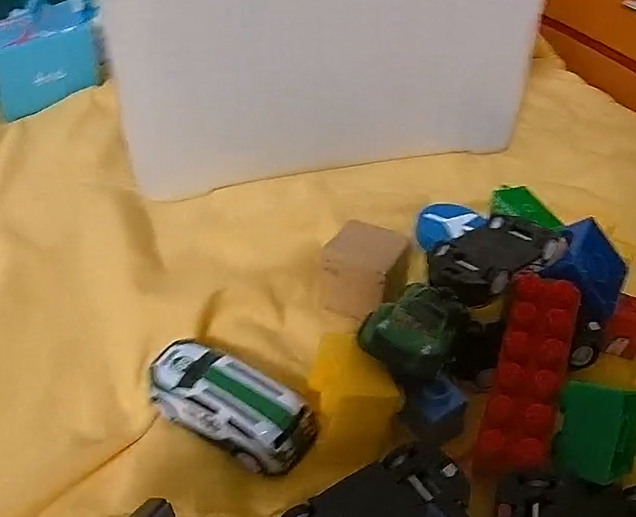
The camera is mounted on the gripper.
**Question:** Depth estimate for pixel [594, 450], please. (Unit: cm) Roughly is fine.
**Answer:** Looks like 17 centimeters.

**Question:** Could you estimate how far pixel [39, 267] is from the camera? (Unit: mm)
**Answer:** The depth is 261 millimeters.

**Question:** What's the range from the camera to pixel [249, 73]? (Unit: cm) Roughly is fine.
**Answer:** Its depth is about 29 centimeters.

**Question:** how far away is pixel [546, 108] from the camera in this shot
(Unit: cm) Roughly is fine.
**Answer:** About 44 centimeters from the camera.

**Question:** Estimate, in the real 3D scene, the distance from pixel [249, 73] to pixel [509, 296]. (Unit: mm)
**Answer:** ~167 millimeters

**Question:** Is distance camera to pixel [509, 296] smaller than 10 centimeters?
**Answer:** no

